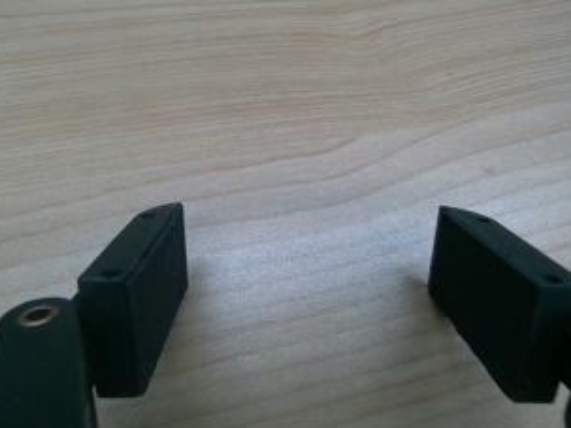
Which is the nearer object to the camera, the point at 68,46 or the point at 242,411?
the point at 242,411

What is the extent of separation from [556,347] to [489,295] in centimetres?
1.3

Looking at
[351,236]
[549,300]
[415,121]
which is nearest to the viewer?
[549,300]

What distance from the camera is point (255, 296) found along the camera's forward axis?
107 millimetres

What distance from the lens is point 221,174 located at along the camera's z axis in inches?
4.94

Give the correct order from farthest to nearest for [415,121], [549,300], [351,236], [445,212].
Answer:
1. [415,121]
2. [351,236]
3. [445,212]
4. [549,300]

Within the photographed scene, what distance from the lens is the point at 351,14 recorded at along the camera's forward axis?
6.46 inches

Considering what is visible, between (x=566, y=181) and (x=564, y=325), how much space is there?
0.080 metres

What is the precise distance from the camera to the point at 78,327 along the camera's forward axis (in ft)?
0.196

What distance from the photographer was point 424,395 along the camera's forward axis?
0.098m

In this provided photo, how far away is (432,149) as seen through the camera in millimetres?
133

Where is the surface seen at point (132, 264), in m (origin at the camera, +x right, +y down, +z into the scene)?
(-0.025, 0.008, 0.067)

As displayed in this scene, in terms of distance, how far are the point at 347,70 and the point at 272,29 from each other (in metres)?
0.035

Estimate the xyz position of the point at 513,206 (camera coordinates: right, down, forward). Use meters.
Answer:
(0.068, -0.002, 0.123)

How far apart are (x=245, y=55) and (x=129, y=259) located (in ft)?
0.348

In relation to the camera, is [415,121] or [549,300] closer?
[549,300]

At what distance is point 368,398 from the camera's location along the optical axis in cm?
9.6

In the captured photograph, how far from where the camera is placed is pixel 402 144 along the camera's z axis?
0.133m

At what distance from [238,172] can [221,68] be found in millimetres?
46

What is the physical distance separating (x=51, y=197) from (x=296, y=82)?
89mm

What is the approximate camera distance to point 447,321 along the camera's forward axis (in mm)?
107

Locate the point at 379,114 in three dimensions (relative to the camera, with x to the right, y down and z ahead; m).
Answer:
(0.032, -0.034, 0.139)
